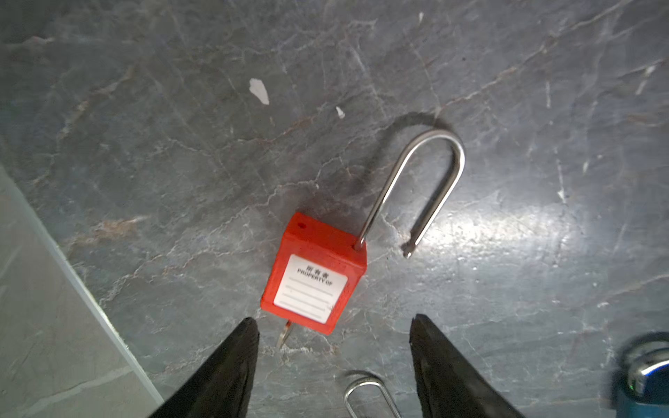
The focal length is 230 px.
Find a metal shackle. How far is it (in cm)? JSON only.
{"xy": [435, 134], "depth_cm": 9.5}
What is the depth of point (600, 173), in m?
0.10
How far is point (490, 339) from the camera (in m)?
0.14
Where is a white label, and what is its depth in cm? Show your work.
Location: (312, 286)
Endpoints: (281, 278), (336, 301)
Apparent size = √((336 - 281)² + (301 - 278)²) = 60 px
Actual size ≈ 2.7 cm
Distance from the camera = focal length × actual size / apparent size = 230 × 2.7 / 60 = 10.3 cm
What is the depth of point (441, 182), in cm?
10.4
